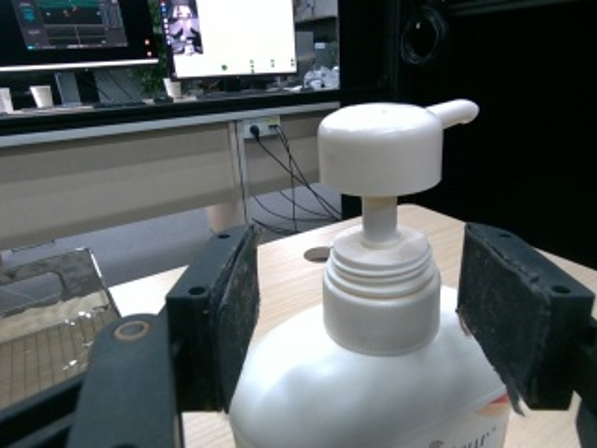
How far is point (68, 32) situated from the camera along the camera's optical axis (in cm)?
165.1

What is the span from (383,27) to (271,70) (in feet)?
2.320

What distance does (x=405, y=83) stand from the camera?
1.366 metres

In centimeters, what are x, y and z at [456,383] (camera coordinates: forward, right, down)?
(11.8, 4.7, 4.8)

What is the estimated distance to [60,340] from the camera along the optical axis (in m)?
0.438

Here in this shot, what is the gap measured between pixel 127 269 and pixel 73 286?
174.1 cm

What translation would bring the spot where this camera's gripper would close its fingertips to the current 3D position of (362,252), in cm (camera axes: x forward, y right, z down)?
(0.4, 0.1, 0.1)

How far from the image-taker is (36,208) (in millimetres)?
1476

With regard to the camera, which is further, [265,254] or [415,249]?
[265,254]

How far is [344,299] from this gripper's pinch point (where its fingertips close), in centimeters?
1.6

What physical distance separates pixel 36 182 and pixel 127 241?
100.1 cm

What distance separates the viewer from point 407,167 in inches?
4.14

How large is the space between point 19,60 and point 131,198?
0.677m

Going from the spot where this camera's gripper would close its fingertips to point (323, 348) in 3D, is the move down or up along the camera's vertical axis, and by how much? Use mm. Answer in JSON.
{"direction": "down", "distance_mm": 31}

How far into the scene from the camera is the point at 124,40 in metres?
1.747

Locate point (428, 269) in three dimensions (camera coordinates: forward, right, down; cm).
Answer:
(10.1, 3.3, 1.2)

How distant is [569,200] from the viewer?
1043 millimetres

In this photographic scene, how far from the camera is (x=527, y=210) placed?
1.160 m

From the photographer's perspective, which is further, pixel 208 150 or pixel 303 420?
pixel 208 150

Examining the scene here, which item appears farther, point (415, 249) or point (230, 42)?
point (230, 42)

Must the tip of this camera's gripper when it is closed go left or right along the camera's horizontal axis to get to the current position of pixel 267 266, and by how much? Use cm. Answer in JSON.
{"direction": "left", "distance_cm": 5.9}

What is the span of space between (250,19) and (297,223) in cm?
97.9

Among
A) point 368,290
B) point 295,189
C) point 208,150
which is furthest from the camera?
point 295,189

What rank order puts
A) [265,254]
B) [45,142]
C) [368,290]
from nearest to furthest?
[368,290]
[265,254]
[45,142]

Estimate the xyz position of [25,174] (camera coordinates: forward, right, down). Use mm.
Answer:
(1429, -919, -167)

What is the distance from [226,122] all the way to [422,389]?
5.370 feet

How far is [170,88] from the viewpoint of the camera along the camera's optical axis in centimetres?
185.8
